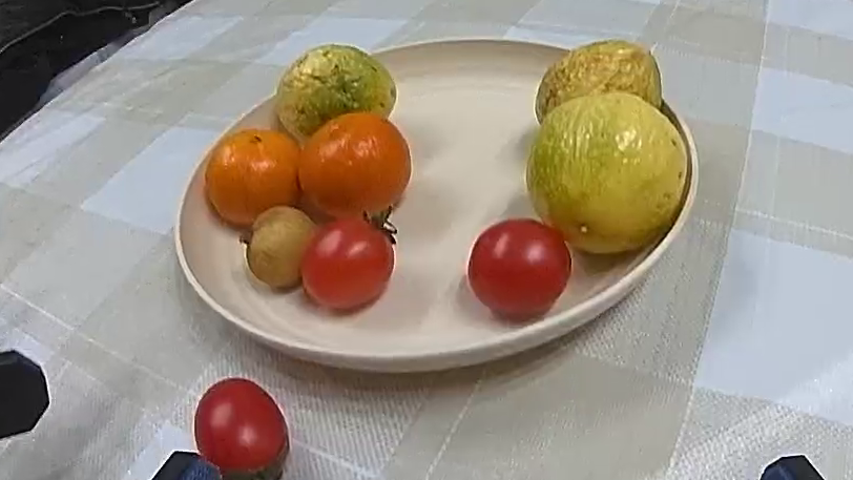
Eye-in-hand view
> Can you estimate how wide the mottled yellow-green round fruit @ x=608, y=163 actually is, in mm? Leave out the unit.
50
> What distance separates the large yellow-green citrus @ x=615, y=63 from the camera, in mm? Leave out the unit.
226
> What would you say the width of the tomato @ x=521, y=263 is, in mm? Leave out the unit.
30
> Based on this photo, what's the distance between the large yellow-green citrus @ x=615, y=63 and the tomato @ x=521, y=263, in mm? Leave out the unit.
92
